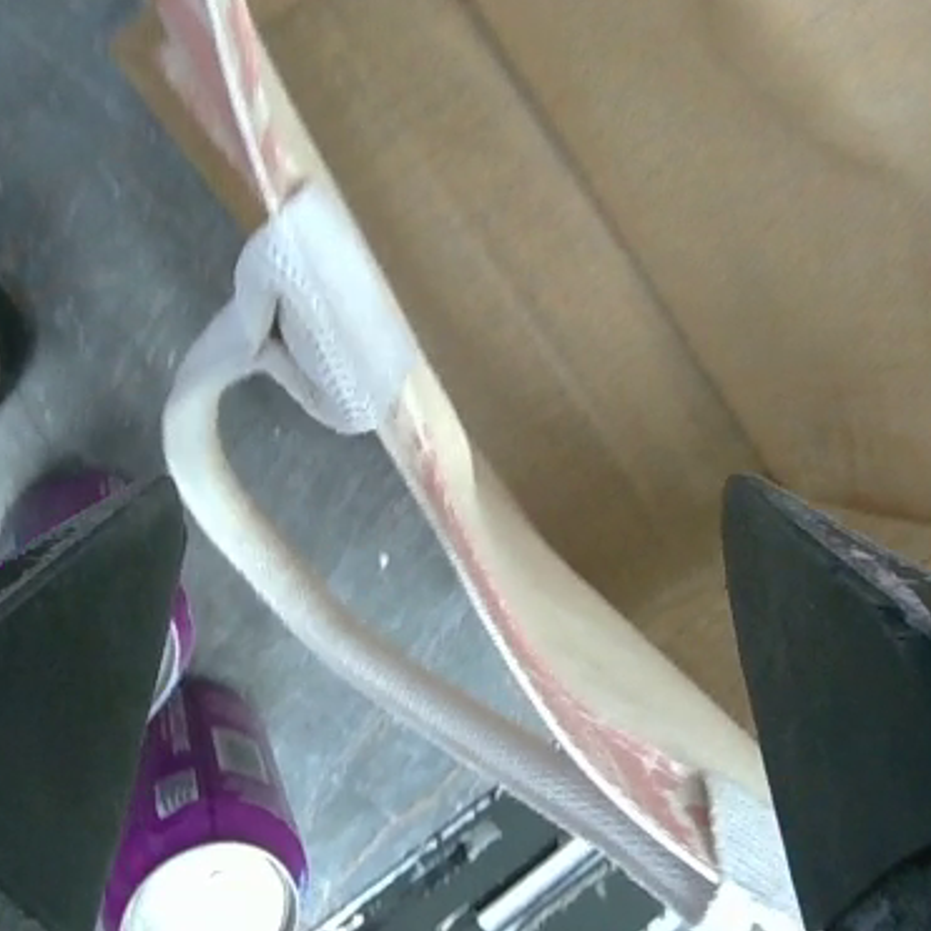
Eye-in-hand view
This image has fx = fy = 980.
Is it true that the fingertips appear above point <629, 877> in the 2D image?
yes
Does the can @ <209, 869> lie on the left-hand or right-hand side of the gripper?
left
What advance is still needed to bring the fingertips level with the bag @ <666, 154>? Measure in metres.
about 0.224 m
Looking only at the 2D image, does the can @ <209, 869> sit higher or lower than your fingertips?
lower
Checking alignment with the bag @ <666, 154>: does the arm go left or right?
right
